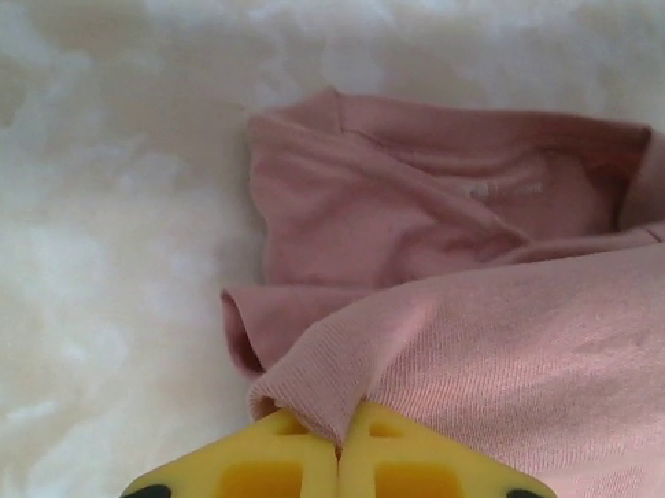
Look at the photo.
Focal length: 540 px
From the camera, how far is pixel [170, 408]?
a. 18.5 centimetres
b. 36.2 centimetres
a.
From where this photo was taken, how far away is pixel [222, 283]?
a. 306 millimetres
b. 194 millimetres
b.
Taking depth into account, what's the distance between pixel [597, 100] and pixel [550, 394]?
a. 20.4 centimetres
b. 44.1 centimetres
a.
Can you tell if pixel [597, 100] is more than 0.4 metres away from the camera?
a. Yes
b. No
b.
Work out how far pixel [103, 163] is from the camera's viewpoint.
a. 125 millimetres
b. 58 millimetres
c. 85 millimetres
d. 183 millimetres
d.
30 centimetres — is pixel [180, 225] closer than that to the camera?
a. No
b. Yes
b.
